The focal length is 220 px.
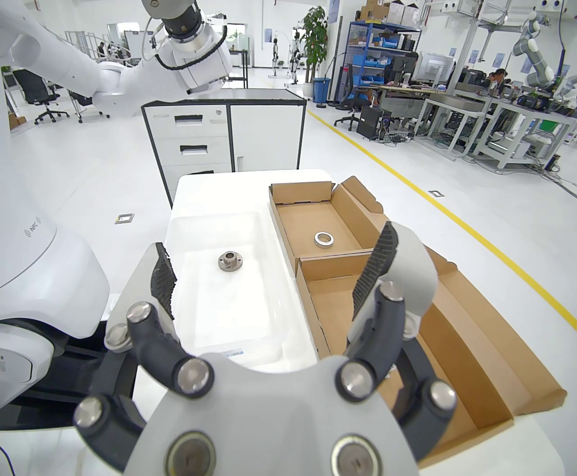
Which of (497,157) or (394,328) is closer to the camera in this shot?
(394,328)

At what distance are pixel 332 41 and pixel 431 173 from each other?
4.137m

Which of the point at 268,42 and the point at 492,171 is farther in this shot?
the point at 268,42

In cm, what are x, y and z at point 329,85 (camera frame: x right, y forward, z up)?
(117.5, 485.1, 326.6)

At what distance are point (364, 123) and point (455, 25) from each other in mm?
2618

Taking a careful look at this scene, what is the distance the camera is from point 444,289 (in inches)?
20.53

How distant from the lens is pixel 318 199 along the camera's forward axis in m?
0.729

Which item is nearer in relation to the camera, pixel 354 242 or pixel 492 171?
pixel 354 242

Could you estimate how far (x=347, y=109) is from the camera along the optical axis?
4.800 metres

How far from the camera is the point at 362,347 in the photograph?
67 millimetres

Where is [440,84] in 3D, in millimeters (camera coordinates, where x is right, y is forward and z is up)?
(2935, 3662, 2601)

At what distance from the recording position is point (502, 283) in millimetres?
1354

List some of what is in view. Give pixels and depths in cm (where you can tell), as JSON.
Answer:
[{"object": "grey flanged hub", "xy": [231, 260], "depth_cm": 48.8}, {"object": "grey cabinet", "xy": [225, 130], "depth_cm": 105.2}, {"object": "small silver ring", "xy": [323, 240]}, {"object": "shallow white tray", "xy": [198, 226], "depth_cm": 51.0}]

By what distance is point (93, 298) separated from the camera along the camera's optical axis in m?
0.408

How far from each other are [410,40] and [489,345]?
663.0 cm

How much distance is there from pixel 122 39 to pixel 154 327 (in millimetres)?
6533

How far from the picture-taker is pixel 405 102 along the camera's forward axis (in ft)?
11.658

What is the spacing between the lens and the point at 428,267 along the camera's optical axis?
0.080m
